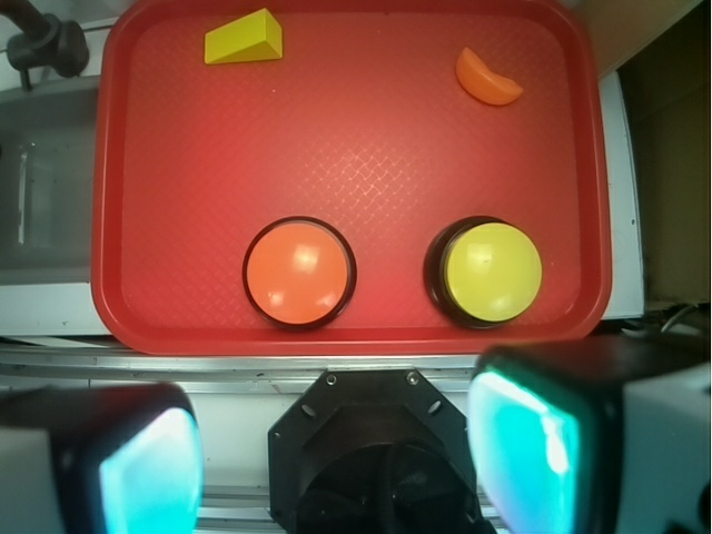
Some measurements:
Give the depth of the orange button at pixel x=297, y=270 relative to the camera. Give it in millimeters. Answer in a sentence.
The estimated depth of the orange button at pixel x=297, y=270 from the camera is 254 mm.

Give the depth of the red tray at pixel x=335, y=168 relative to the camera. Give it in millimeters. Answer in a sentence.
The estimated depth of the red tray at pixel x=335, y=168 from the camera is 294 mm.

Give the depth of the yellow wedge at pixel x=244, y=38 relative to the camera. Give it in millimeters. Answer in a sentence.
The estimated depth of the yellow wedge at pixel x=244, y=38 from the camera is 286 mm.

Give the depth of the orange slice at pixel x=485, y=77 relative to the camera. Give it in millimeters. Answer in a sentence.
The estimated depth of the orange slice at pixel x=485, y=77 from the camera is 284 mm.

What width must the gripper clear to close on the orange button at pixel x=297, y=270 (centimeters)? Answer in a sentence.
In reality, the orange button at pixel x=297, y=270 is 8.0 cm wide.

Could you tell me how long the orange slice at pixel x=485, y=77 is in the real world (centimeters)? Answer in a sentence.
In real life, the orange slice at pixel x=485, y=77 is about 5.6 cm long.

